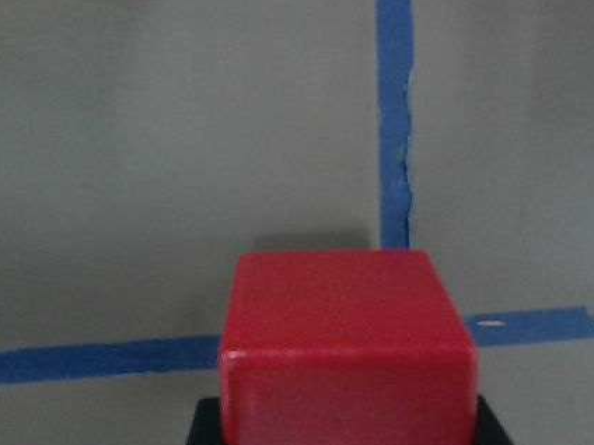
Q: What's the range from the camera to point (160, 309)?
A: 17.9 cm
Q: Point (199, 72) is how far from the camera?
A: 16.7 cm
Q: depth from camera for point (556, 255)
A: 18.4 cm
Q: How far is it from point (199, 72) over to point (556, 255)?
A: 11.1 cm
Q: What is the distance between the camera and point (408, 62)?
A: 17.1 cm
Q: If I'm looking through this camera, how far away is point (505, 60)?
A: 17.3 cm
